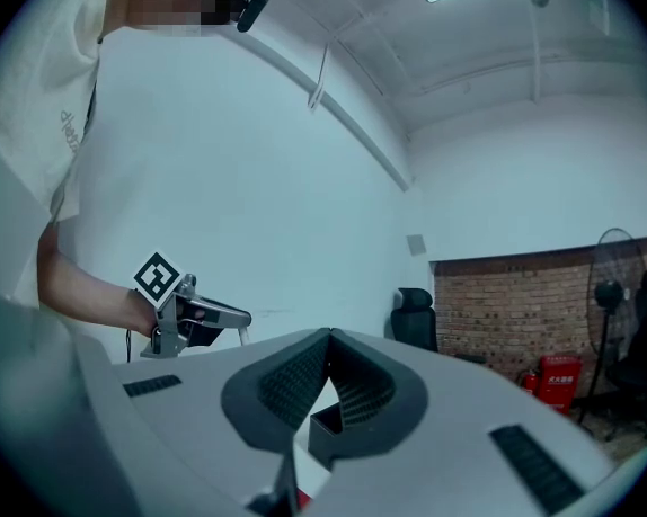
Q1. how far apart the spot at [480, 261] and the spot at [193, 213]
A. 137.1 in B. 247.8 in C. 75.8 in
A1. C

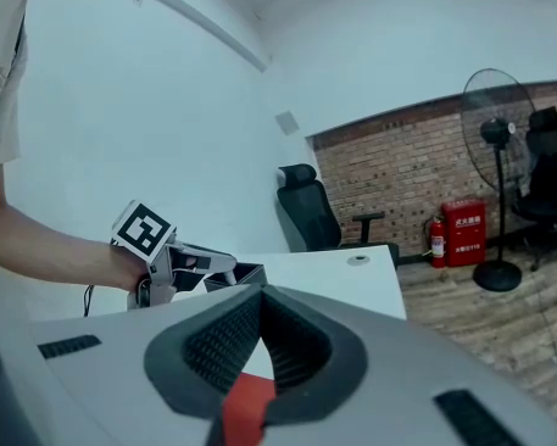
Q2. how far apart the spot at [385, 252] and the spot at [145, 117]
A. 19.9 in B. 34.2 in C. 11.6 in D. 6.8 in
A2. B

